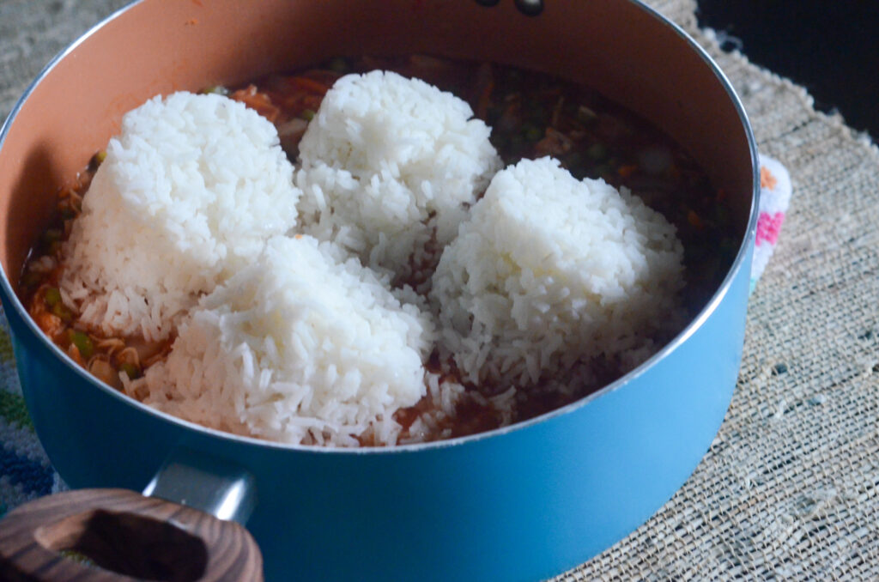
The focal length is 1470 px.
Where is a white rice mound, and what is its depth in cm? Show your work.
Location: (295, 352)
Opposite edges: (126, 386), (435, 338)
Span in pixels = √((435 − 126)² + (386 − 338)²) = 313 px
Physical span ≈ 9.3 cm
Depth = focal length × physical span / span in pixels = 1470 × 9.3 / 313 = 43.7 cm
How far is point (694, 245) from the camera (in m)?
0.502
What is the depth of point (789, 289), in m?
0.549
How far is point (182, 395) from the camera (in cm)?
44.4
